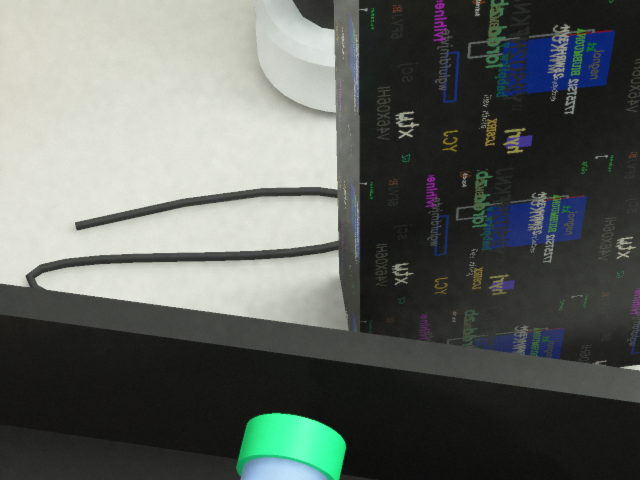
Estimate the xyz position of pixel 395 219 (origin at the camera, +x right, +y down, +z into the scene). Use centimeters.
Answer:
(2.3, -0.6, 52.3)

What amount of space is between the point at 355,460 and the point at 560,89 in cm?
15.9

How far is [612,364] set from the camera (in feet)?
1.995

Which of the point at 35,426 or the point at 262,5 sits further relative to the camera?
the point at 262,5

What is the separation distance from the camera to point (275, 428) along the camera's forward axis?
1.588 ft

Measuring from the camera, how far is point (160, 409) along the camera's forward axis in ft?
1.871

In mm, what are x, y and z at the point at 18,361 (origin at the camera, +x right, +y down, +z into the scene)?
(-100, 40, 561)

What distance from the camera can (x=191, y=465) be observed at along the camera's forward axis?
587mm

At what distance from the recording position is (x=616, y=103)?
0.492 m

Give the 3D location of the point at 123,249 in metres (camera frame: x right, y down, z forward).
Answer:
(-0.075, 0.004, 0.648)

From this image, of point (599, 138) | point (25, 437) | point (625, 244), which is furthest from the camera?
point (25, 437)

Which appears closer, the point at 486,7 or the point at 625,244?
the point at 486,7

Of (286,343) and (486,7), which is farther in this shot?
(286,343)

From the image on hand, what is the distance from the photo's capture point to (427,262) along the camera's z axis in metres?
0.543

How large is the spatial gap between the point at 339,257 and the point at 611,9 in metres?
0.194

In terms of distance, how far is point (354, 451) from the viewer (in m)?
0.570

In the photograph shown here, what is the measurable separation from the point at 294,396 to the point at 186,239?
0.122 meters

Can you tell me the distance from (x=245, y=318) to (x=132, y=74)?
0.648 ft

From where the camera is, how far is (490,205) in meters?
0.524

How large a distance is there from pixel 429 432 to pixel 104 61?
0.243 meters

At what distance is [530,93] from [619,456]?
0.131 meters

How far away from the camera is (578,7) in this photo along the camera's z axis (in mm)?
458

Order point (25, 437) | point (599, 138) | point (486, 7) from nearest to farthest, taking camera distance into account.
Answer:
point (486, 7)
point (599, 138)
point (25, 437)
